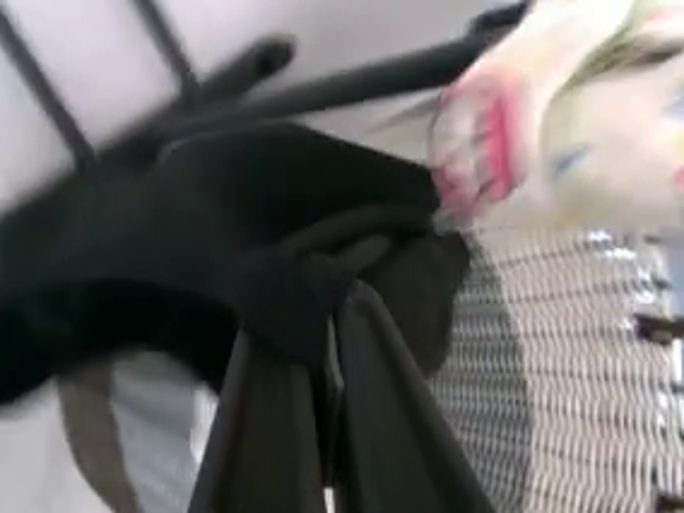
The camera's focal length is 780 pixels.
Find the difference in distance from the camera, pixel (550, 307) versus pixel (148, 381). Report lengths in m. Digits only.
0.090
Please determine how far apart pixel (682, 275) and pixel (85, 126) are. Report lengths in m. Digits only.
0.986
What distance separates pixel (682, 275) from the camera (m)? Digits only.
1.312
